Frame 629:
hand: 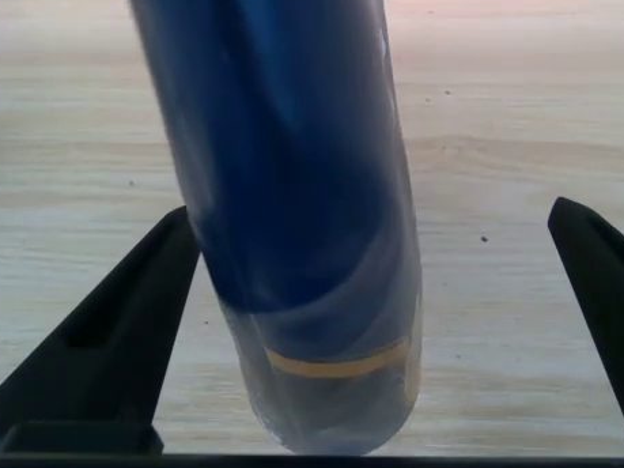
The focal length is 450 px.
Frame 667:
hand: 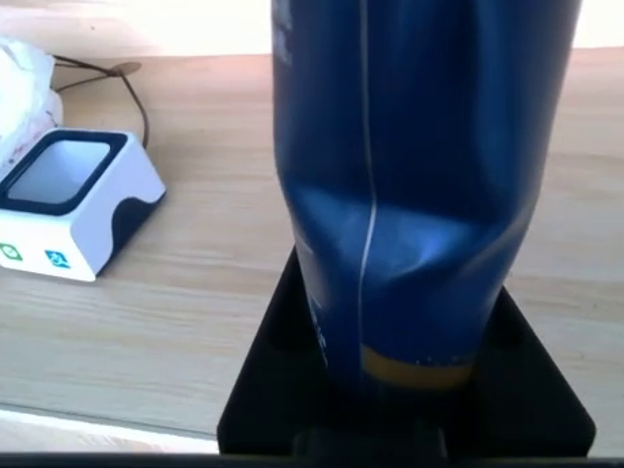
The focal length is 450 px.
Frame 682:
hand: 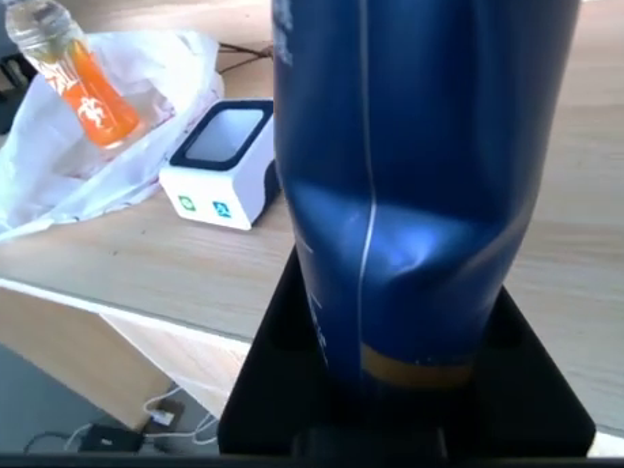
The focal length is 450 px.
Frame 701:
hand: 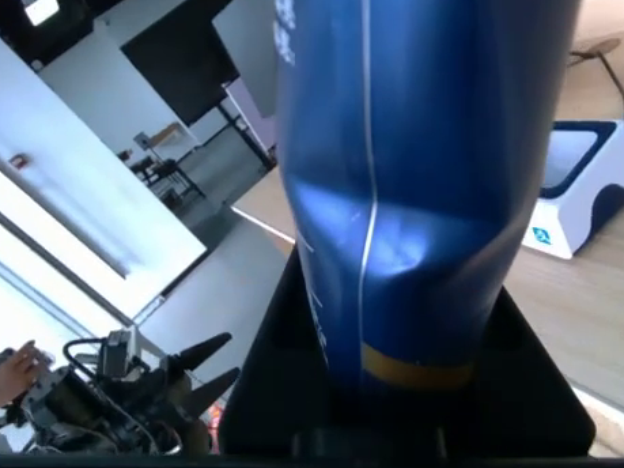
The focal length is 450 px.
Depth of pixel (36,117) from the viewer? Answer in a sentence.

Pixel (36,117) sits about 332 centimeters away.

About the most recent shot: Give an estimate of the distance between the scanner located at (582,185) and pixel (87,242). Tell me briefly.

Roughly 370 centimeters in a straight line.

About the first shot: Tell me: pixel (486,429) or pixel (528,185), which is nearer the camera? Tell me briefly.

Should be pixel (486,429).

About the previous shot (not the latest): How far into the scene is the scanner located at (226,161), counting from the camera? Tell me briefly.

Approximately 39 centimeters.

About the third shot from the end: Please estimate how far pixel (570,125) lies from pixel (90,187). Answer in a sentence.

I get 42 centimeters.

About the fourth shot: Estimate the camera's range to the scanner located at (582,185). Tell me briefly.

Approximately 35 centimeters.

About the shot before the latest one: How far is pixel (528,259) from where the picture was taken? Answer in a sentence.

I'd estimate 29 centimeters.

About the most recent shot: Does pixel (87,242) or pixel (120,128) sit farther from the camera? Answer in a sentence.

It would be pixel (120,128).

